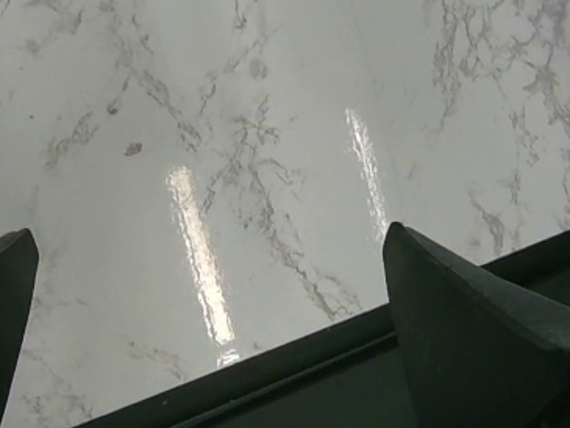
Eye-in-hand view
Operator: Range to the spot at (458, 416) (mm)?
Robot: roughly 113 mm
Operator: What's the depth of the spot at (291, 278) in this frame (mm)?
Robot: roughly 388 mm
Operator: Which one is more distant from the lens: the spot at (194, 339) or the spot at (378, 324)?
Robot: the spot at (378, 324)
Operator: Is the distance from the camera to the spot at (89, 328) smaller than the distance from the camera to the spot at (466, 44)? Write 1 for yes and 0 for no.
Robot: 1
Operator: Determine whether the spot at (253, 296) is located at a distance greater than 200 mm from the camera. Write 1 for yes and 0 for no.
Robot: 1
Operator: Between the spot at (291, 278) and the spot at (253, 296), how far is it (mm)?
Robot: roughly 27 mm
